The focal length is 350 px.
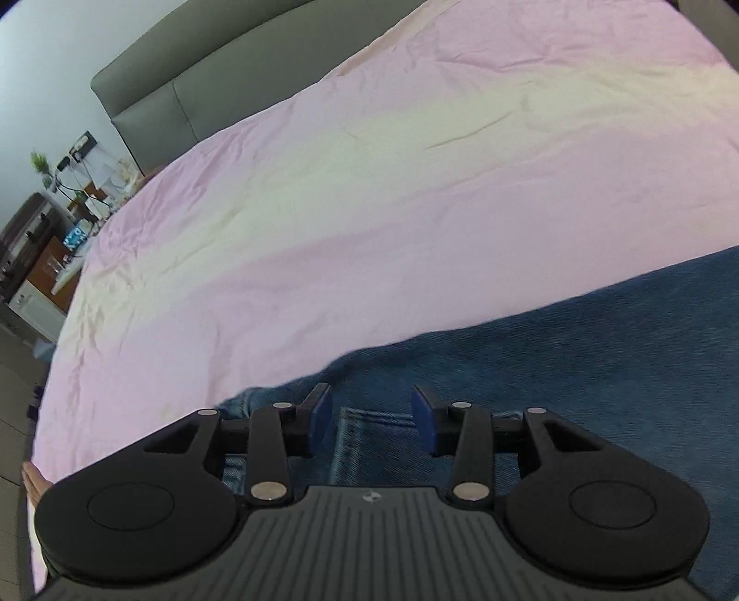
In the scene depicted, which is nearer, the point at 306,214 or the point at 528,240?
the point at 528,240

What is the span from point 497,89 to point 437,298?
0.428 m

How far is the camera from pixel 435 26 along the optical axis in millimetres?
620

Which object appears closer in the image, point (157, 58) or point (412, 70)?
point (412, 70)

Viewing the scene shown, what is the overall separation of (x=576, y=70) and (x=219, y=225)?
696mm

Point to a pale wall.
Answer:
(51,51)

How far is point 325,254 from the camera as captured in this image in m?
0.382

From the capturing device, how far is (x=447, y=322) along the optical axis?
0.910ft

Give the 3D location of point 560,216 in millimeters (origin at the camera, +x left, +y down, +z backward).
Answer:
(-186, -92, -304)

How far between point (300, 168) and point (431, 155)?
0.717 feet

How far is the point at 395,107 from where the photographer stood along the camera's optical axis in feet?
1.742

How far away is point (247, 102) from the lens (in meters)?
0.888

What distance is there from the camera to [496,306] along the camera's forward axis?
0.270 meters

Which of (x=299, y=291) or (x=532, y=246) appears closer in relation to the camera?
(x=532, y=246)

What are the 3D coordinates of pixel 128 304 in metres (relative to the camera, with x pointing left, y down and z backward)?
(0.452, -0.004, -0.511)

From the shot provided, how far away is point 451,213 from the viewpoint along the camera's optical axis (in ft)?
1.151

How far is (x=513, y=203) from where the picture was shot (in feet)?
1.093

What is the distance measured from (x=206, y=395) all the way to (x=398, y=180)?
0.341 meters
